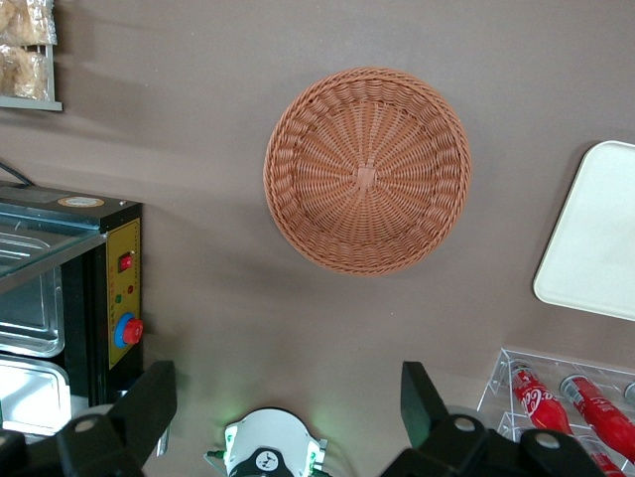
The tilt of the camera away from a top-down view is 16°.
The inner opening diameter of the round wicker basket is 0.274 meters.
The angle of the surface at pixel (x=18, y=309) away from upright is 88°.
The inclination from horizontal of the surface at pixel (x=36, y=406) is 1°.
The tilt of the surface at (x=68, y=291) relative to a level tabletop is 10°.
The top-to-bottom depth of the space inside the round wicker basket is 0.043 meters.
